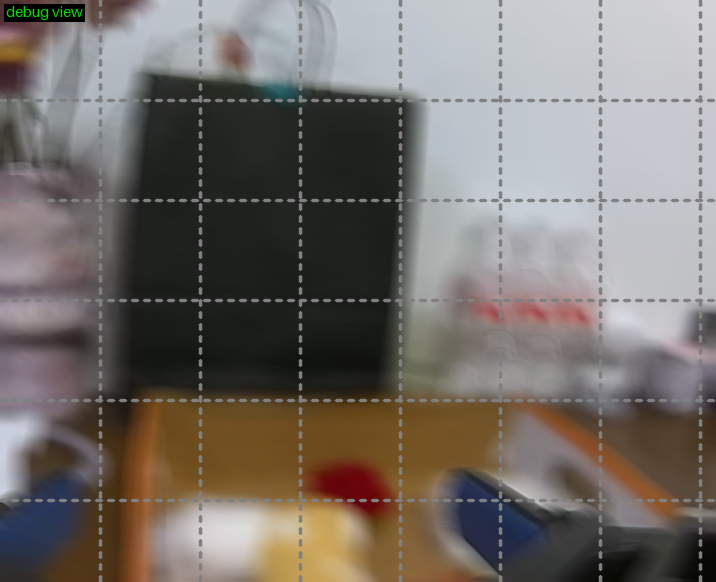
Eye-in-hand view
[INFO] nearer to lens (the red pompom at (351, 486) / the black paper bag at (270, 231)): the red pompom
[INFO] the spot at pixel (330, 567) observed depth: 10.6 inches
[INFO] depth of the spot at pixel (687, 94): 28.4 inches
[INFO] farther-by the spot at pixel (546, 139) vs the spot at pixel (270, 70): 4.0 inches
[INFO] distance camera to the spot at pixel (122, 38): 20.5 inches
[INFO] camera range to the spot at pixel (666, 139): 28.5 inches
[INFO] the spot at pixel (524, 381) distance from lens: 27.3 inches
